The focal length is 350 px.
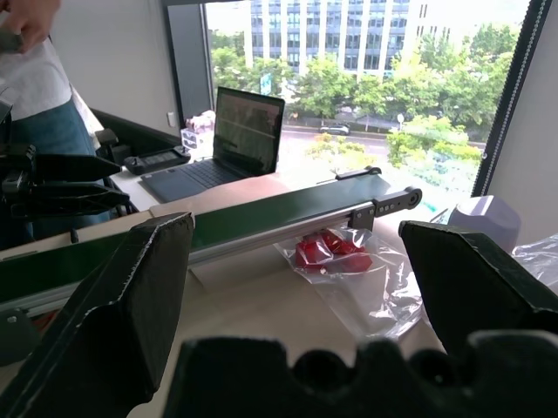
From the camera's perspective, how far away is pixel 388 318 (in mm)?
388

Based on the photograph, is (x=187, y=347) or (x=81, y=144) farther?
(x=81, y=144)

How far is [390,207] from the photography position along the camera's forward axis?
503 mm

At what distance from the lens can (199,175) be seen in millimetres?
934

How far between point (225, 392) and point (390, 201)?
48.9cm

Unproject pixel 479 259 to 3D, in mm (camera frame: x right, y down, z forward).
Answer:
(40, 10, 68)

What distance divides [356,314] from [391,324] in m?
0.040

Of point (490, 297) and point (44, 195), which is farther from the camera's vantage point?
point (44, 195)

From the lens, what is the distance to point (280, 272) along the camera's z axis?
476 mm

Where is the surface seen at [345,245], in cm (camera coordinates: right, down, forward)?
(9.3, 4.6, 45.6)

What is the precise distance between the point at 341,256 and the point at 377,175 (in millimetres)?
185

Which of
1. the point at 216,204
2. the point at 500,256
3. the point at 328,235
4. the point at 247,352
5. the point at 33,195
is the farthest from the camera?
the point at 216,204

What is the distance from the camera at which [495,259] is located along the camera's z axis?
6.7 cm

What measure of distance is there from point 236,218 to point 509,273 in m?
0.395

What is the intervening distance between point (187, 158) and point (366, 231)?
684 mm

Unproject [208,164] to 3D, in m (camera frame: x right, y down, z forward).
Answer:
(-0.191, -0.133, 0.995)

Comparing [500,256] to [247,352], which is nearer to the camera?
[247,352]

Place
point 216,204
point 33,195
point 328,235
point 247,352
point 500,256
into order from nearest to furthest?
point 247,352 < point 500,256 < point 33,195 < point 328,235 < point 216,204

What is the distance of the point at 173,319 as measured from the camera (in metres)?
0.081

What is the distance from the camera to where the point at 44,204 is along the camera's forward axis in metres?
0.325

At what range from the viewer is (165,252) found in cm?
7.7

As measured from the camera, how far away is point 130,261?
0.214ft

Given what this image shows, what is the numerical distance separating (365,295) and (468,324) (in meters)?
0.353
